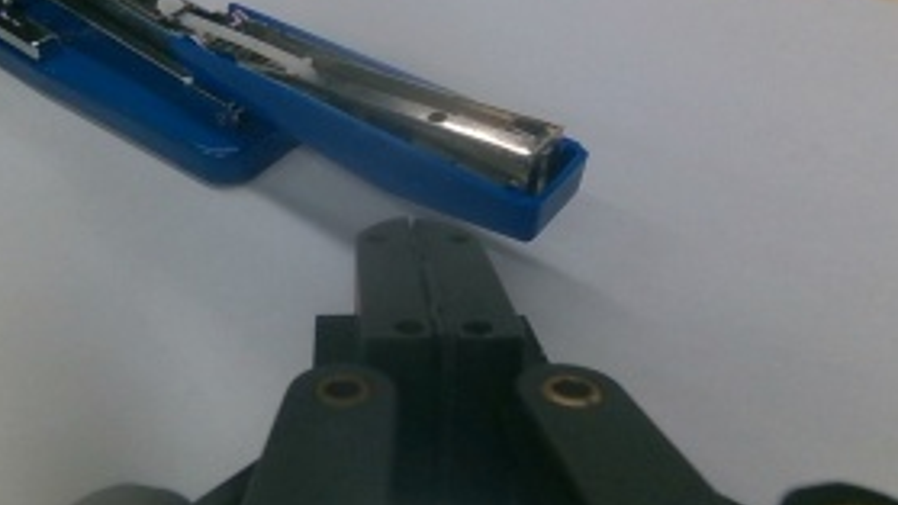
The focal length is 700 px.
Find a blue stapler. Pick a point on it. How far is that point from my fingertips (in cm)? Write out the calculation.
Where the fingertips would meet: pixel (405, 274), depth ≈ 11.2 cm
Blue stapler: pixel (220, 85), depth ≈ 18.8 cm
Forward = object depth - fingertip depth = 18.8 - 11.2 = 7.6 cm
Right of the fingertips ≈ -4.4 cm
Down from the fingertips ≈ -4.6 cm
Distance = sqrt(forward^2 + right^2 + down^2) = sqrt(7.6^2 + (-4.4)^2 + (-4.6)^2) = 9.9 cm
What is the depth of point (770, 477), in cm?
13.3
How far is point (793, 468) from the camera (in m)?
0.134
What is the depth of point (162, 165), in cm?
20.2
